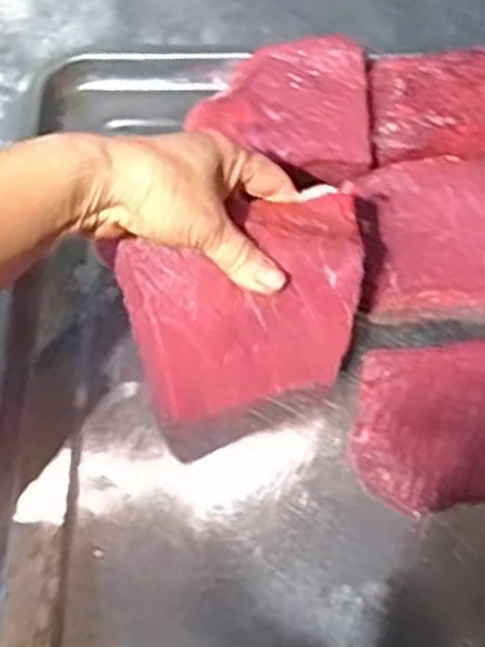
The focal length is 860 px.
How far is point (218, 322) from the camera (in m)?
0.45
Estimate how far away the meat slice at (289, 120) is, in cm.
57.4
